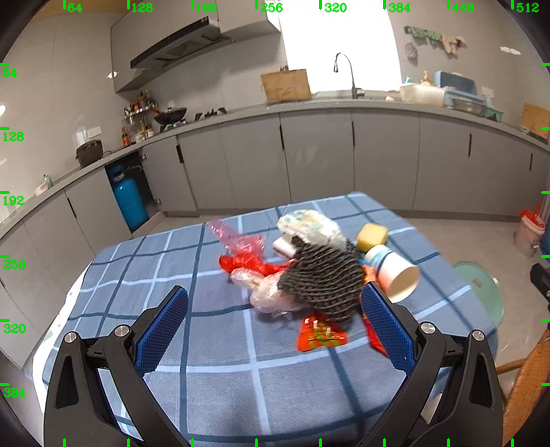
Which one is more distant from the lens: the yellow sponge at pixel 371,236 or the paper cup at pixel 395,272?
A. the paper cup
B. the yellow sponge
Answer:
B.
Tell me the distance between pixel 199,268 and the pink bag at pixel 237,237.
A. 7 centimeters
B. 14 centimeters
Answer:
B.
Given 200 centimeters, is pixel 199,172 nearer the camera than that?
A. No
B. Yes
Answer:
B.
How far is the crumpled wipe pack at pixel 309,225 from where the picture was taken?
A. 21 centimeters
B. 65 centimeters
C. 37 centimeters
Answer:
C.
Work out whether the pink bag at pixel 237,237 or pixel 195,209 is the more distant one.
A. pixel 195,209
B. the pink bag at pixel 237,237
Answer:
A.
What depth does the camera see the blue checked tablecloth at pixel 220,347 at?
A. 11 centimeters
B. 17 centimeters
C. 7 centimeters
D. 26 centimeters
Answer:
D.
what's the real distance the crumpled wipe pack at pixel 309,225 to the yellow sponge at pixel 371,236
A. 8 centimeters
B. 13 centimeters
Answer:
B.
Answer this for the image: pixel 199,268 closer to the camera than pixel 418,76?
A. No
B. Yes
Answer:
B.
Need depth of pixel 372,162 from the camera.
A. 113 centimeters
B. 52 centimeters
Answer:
A.
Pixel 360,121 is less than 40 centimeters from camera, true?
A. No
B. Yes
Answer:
A.
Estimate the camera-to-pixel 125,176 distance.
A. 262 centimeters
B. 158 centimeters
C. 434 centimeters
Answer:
B.
